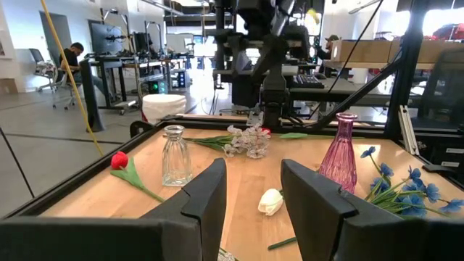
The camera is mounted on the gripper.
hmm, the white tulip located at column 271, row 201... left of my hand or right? For the white tulip located at column 271, row 201, it's right.
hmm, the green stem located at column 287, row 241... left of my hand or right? For the green stem located at column 287, row 241, it's right.
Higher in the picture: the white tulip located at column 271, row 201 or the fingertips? In the picture, the fingertips appear higher than the white tulip located at column 271, row 201.
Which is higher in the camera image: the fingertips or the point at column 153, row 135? In the camera image, the point at column 153, row 135 appears higher than the fingertips.
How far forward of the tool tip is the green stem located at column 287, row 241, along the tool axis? Around 0.16 meters to go.
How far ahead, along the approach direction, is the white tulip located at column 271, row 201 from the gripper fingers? 0.22 meters in the pointing direction.
